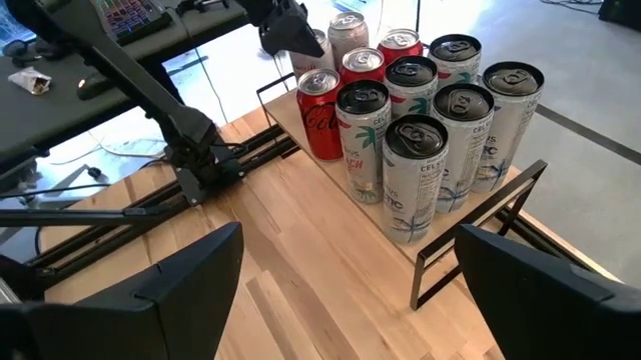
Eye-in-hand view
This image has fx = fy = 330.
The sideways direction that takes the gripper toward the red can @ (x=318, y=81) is left.
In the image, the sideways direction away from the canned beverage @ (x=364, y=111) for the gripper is left.
